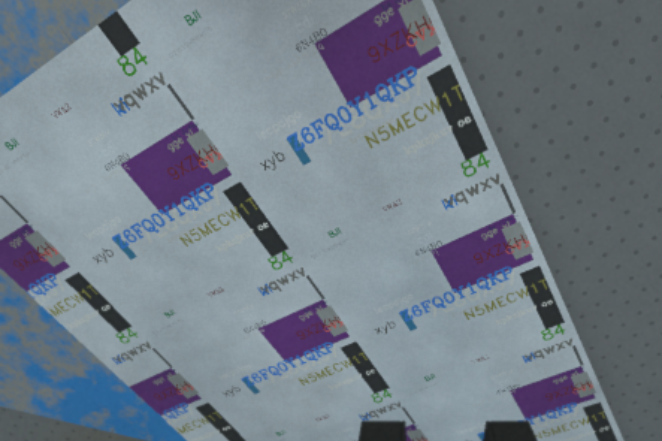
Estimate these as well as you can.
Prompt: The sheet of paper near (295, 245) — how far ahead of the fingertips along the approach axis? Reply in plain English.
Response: Along the gripper's pointing direction, the sheet of paper near (295, 245) lies ahead of the fingertips by 0.11 metres.

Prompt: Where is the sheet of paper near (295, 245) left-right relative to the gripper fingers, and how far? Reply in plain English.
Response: The lateral offset of the sheet of paper near (295, 245) from the gripper fingertips is 0.05 metres left.

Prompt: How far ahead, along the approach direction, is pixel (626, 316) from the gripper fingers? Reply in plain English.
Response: The gripper's remaining advance to be level with pixel (626, 316) is 0.10 metres.

